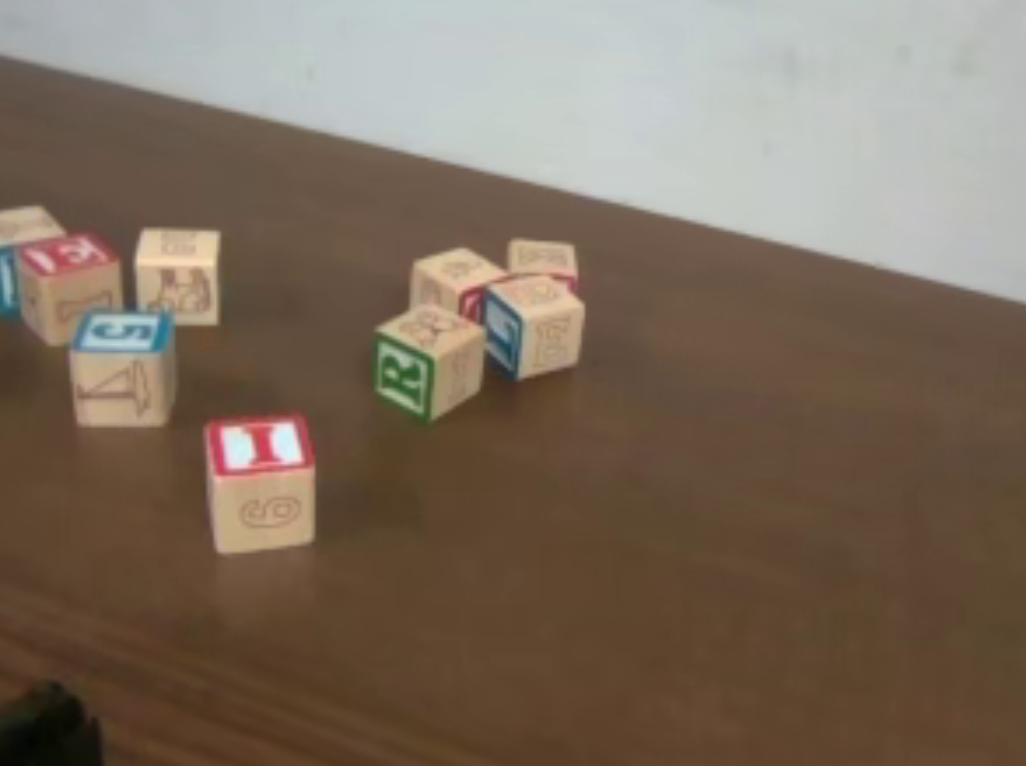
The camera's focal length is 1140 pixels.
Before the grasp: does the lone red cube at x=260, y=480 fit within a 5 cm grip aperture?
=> Yes.
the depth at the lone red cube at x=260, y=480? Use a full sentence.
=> From where the picture was taken, the lone red cube at x=260, y=480 is about 34.2 cm away.
